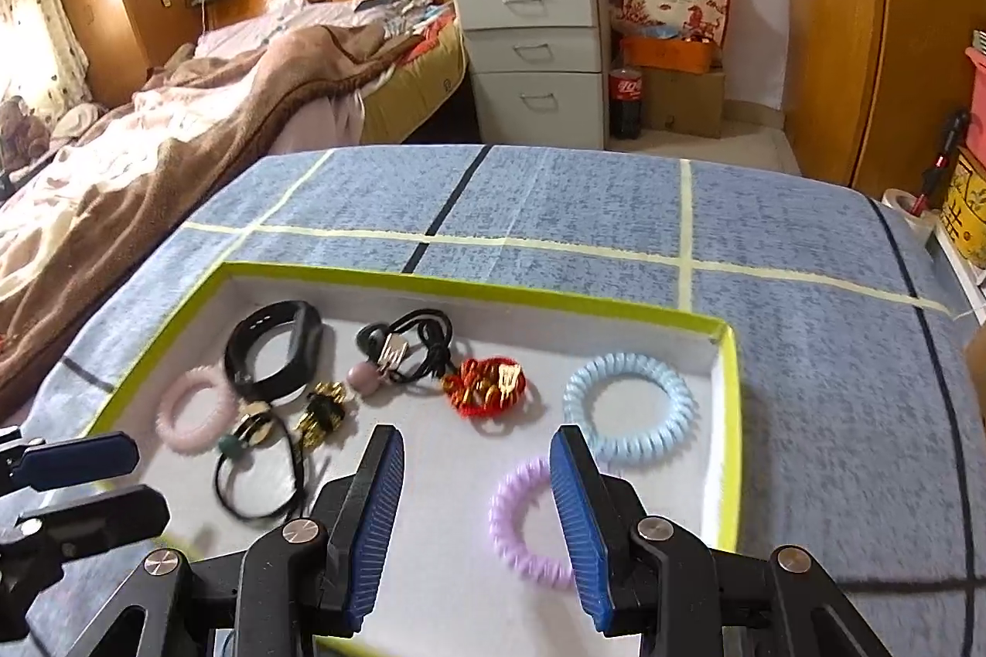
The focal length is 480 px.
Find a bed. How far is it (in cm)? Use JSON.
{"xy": [130, 190], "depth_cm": 65.0}
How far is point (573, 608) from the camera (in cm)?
13.6
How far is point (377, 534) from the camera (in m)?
0.088
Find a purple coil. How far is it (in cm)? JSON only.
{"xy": [529, 524], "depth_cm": 16.1}
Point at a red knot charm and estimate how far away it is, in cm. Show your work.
Location: (488, 386)
Edges: (442, 391), (526, 386)
Apparent size = √((526 − 442)² + (391 − 386)²) = 84 px
Real size ≈ 3.6 cm
Depth = focal length × real size ÷ apparent size = 480 × 3.6 ÷ 84 = 20.6 cm
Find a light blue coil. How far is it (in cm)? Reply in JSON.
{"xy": [631, 402], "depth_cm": 18.8}
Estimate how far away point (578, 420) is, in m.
0.182
